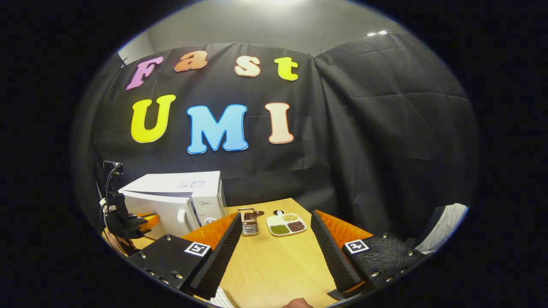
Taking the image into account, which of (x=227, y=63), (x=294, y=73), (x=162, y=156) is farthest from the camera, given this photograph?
(x=294, y=73)

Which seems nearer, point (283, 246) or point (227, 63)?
point (283, 246)

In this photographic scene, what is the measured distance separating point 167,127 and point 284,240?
0.846 metres

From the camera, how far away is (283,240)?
0.408 metres

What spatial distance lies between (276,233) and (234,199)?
37.8 cm

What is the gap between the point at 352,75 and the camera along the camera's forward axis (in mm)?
671

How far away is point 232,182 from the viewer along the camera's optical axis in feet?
2.384

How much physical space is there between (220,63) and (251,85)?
0.320 metres

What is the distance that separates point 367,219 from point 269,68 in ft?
4.410

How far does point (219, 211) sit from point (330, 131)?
84.1cm

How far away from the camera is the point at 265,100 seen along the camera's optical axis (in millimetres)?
804

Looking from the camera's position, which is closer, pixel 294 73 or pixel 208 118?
pixel 208 118

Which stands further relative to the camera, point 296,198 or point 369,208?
point 296,198

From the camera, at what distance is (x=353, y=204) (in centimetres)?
70.5

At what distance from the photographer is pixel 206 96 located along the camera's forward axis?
663 mm

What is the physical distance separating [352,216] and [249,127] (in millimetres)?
898

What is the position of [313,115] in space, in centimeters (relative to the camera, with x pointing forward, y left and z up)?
(90.4, -26.3, 33.2)

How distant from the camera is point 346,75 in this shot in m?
0.717

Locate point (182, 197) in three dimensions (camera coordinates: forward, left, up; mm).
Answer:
(326, 281, -139)

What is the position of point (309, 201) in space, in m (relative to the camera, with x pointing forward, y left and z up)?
(0.853, -0.223, -0.337)

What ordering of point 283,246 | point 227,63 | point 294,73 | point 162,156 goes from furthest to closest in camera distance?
1. point 294,73
2. point 227,63
3. point 162,156
4. point 283,246

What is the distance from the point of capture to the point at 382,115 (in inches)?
21.79

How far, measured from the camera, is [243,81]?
29.42 inches
